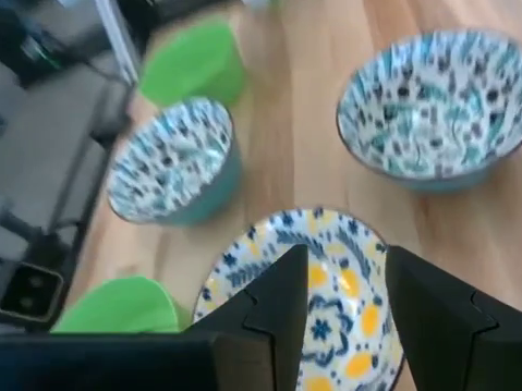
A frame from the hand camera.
the teal patterned bowl @ 440,108 forward offset from the fingertips along the approach axis (cm) ... 17.4
hand-cam up/down offset from the gripper's centerline to the teal patterned bowl @ 440,108 (cm) ... 2.7 up
the yellow-patterned bowl @ 351,347 vertical displacement from gripper boresight, wrist camera (cm) ... 9.7 down
